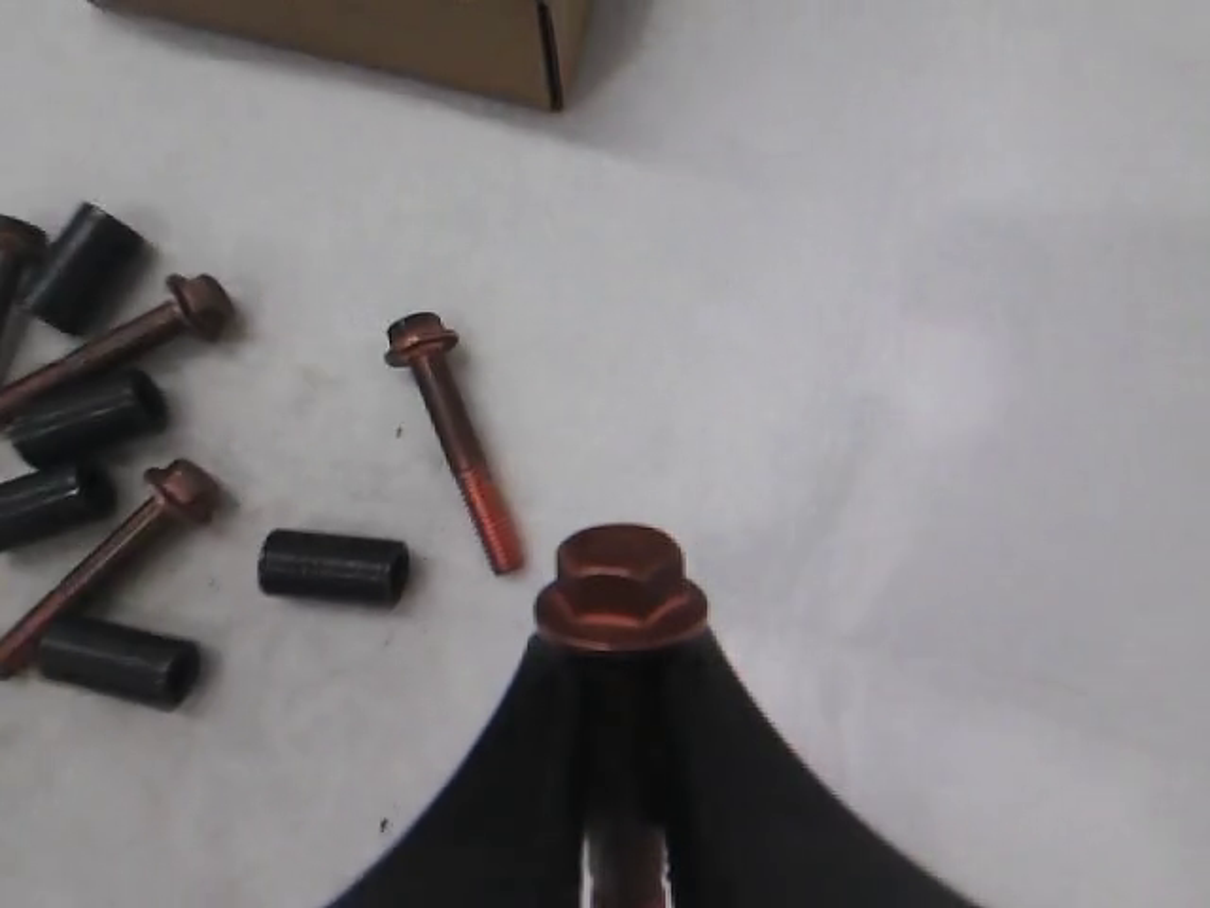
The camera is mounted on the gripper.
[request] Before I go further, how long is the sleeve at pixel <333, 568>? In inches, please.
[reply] 1.4
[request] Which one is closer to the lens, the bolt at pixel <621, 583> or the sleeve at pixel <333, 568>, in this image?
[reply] bolt
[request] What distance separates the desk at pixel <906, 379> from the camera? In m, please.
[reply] 0.246
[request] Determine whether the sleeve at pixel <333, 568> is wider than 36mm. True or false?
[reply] False.
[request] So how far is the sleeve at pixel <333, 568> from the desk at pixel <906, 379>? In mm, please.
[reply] 155
